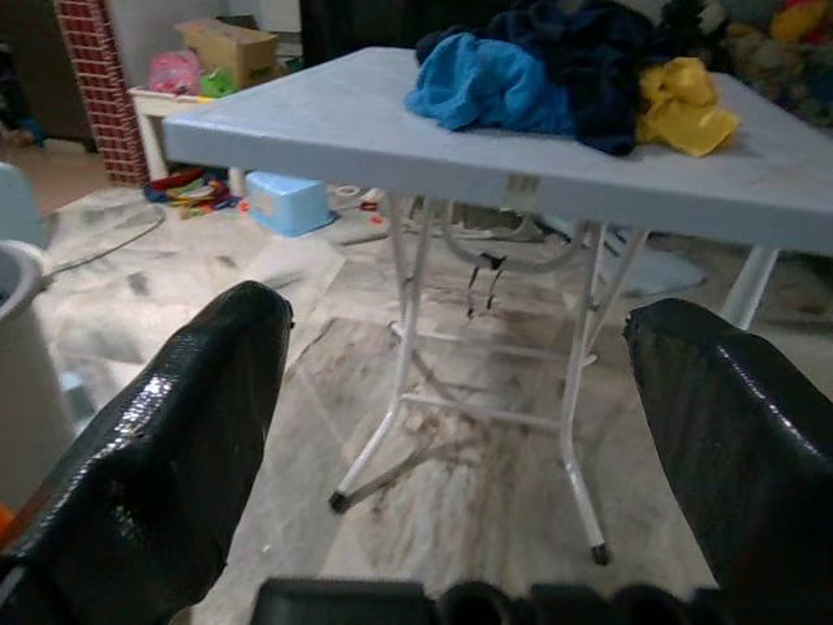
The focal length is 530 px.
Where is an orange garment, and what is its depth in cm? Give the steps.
Position in the image: (683, 117)
Endpoints: (687, 152), (692, 59)
Size in the image = √((692 - 687)² + (152 - 59)²) = 93 px
Physical size ≈ 10.8 cm
Distance = focal length · physical size / size in the image = 530 · 10.8 / 93 = 61.5 cm
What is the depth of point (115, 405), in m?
0.062
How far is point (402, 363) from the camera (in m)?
1.057
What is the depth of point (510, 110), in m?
0.586
